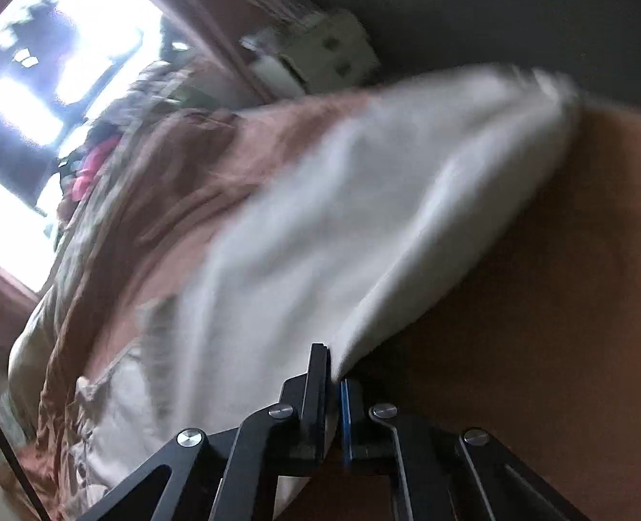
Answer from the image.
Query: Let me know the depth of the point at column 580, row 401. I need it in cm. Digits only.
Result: 9
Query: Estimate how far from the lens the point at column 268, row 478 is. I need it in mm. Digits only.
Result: 58
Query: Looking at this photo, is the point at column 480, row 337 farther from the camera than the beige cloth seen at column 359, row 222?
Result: no
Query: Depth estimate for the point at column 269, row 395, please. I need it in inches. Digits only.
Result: 7
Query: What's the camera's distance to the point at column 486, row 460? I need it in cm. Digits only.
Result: 5
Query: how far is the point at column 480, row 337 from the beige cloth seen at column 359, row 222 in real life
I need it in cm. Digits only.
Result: 11
